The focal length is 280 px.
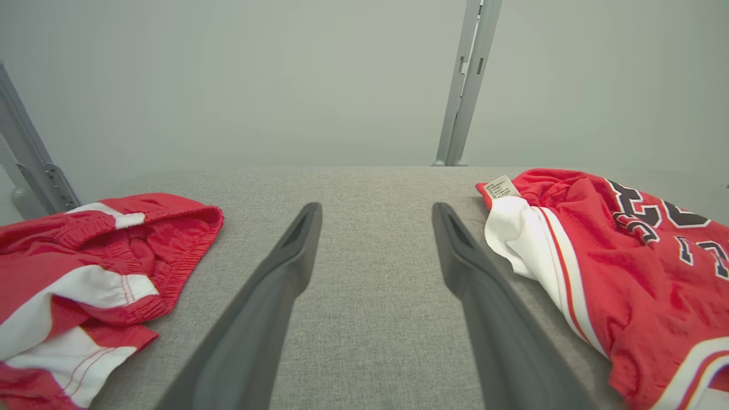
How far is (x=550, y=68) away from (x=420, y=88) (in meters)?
0.32

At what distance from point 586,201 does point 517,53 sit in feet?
1.69

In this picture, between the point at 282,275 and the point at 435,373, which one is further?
the point at 435,373

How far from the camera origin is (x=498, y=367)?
0.06m

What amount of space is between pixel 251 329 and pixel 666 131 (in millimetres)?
1169

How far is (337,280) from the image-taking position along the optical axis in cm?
22.9

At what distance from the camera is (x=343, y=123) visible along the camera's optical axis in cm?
66.8

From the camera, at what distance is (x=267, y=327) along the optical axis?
0.213 ft

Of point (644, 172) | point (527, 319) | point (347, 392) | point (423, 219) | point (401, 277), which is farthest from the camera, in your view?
point (644, 172)

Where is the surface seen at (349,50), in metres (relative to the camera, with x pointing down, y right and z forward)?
(-0.309, -0.027, 0.586)

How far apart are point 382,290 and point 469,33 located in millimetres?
608

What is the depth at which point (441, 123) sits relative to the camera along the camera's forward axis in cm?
69.5

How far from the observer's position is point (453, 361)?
180 mm

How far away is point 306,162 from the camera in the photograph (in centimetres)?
71.1

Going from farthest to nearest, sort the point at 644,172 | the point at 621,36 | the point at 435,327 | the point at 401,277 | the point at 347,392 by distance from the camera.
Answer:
the point at 621,36, the point at 644,172, the point at 401,277, the point at 435,327, the point at 347,392

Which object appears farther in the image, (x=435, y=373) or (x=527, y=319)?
(x=435, y=373)

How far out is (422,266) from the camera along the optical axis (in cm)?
24.5

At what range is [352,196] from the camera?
33.9cm

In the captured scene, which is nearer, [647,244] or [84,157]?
[647,244]

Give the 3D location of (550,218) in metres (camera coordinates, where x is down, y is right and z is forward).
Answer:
(0.021, 0.172, 0.251)

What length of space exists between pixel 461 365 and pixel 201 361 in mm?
176

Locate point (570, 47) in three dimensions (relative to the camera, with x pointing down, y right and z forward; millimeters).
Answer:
(-346, 483, 623)

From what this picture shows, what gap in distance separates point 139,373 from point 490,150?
0.80 metres
